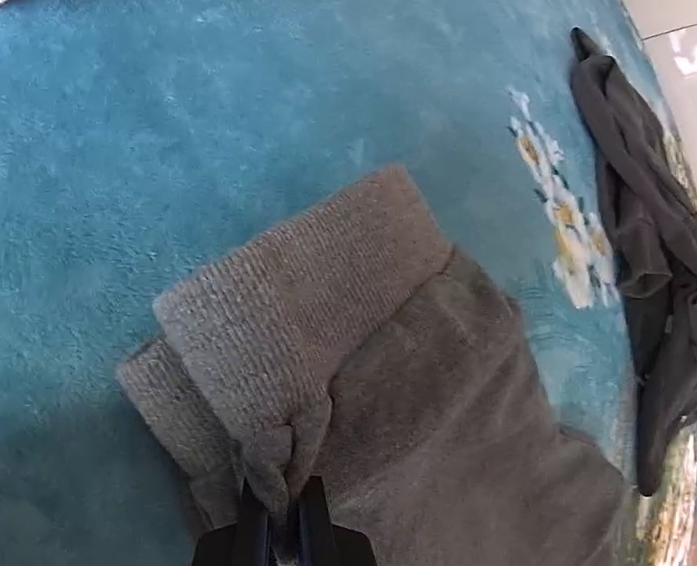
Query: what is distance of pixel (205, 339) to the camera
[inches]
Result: 4.2 inches
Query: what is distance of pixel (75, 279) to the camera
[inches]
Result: 4.6 inches
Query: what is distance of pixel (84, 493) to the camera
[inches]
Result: 4.2 inches
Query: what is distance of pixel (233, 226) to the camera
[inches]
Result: 6.1 inches
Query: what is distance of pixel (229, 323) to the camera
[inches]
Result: 4.3 inches
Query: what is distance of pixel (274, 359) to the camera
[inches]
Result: 4.4 inches
